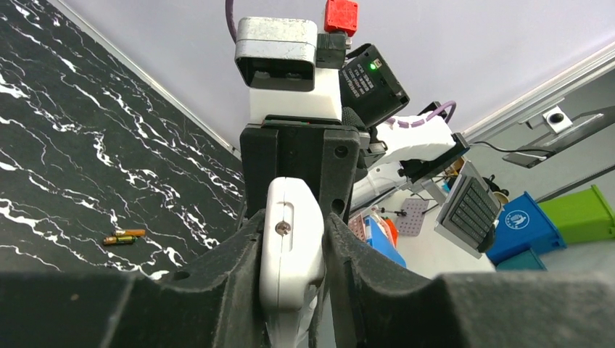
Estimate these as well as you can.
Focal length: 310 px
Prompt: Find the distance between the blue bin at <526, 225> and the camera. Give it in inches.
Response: 93.9 in or so.

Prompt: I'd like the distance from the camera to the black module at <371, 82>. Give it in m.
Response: About 0.245 m.

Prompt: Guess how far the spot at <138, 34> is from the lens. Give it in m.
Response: Estimated at 0.682 m.

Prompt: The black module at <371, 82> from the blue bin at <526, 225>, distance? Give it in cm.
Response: Close to 275.0 cm.

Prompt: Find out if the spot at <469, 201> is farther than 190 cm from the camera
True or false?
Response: False.

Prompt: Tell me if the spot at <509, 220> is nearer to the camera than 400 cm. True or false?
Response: True.

